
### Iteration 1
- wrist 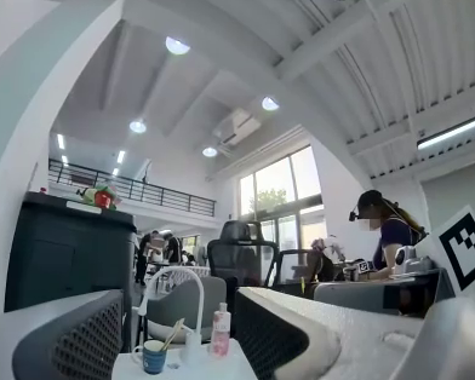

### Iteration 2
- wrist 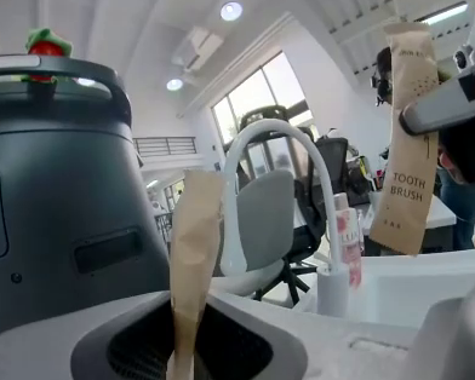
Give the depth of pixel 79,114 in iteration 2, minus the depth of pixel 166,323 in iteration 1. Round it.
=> -0.5 metres
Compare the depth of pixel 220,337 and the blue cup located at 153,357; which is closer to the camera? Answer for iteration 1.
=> The blue cup located at 153,357
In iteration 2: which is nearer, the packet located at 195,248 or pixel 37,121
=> The packet located at 195,248
